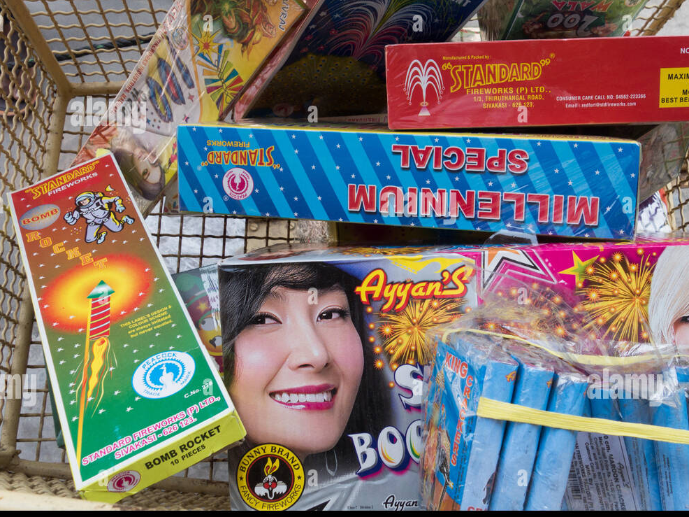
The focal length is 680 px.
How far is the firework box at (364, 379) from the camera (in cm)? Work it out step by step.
Endpoints: (349, 249), (349, 509)
Real size ≈ 29.2 cm
Apparent size = 509 - 249 = 260 px
Depth = focal length × real size / apparent size = 680 × 29.2 / 260 = 76.4 cm
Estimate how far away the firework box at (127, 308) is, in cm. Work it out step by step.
Endpoints: (36, 183), (169, 476)
Real size ≈ 35.7 cm
Apparent size = √((169 - 36)² + (476 - 183)²) = 322 px
Depth = focal length × real size / apparent size = 680 × 35.7 / 322 = 75.4 cm
